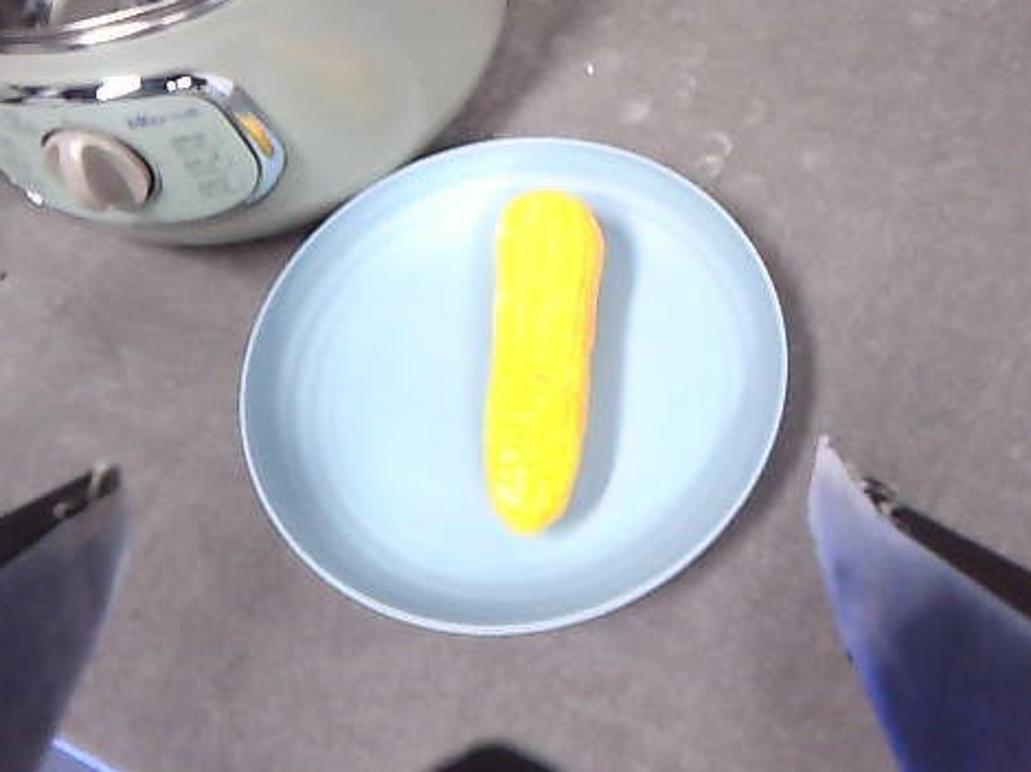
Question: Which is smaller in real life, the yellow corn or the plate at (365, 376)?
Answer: The yellow corn

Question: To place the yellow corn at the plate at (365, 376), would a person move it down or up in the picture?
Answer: Down

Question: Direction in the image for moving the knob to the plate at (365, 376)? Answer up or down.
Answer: Down

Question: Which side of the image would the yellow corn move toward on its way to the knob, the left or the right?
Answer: Left

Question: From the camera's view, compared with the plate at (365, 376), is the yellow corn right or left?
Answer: Right

